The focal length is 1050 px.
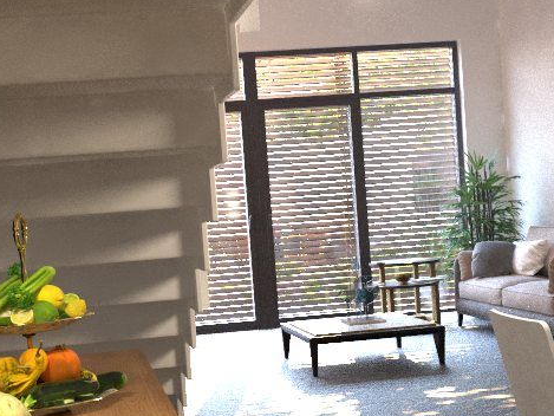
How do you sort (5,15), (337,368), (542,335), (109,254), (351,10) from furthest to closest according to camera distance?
(351,10) → (337,368) → (109,254) → (542,335) → (5,15)

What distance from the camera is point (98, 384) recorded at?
7.24ft

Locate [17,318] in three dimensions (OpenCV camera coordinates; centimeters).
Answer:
(-54, 23, 212)

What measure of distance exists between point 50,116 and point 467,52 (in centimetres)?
899

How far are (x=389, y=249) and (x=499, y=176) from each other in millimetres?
1560

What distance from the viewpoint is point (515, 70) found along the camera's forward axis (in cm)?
1117

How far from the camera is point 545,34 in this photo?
34.3 ft

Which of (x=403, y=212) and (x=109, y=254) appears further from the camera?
(x=403, y=212)

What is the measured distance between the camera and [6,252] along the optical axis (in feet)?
11.5

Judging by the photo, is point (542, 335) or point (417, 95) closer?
point (542, 335)

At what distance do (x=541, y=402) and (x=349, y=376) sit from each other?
4696mm

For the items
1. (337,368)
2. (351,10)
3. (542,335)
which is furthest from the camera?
(351,10)

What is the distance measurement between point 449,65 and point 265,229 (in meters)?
2.70

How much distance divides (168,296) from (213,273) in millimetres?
7159

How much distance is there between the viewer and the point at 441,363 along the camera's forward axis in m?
7.96

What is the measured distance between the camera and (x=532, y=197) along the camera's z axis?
10.9 metres

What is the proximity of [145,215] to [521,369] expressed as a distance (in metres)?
1.35

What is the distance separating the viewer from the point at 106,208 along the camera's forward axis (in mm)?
3278

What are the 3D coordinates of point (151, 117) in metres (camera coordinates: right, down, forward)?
(-0.36, -0.26, 3.02)

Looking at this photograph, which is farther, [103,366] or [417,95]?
[417,95]

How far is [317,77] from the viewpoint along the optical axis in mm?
11291

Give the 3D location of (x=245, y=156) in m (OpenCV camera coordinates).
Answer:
(-0.34, -0.54, 11.05)

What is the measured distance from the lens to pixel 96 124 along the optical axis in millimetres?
2985
